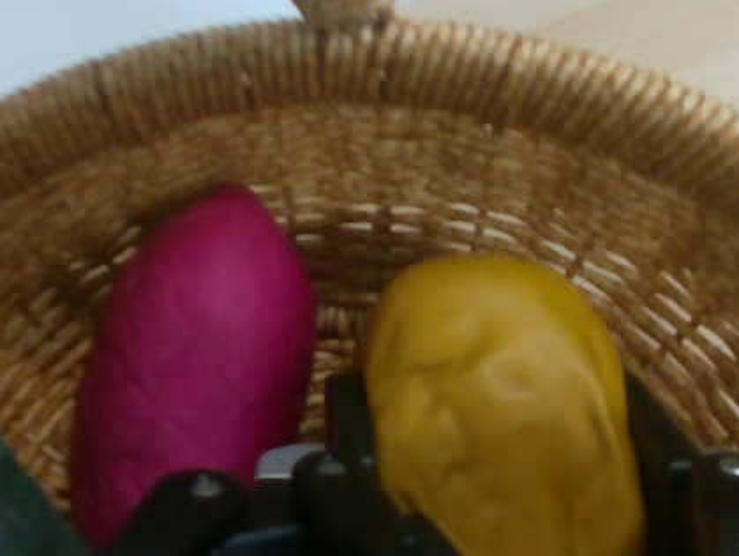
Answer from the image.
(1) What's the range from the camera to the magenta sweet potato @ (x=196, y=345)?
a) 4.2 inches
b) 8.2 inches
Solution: b) 8.2 inches
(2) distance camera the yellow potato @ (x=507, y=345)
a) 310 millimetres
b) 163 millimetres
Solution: b) 163 millimetres
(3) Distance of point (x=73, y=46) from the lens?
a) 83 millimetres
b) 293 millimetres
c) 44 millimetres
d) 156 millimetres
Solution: b) 293 millimetres
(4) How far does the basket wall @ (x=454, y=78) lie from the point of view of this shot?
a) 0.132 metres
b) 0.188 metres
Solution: b) 0.188 metres
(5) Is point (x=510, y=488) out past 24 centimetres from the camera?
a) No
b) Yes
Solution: a) No
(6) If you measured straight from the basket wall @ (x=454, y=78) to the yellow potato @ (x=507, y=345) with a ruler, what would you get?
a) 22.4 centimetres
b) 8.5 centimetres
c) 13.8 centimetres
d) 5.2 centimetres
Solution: d) 5.2 centimetres
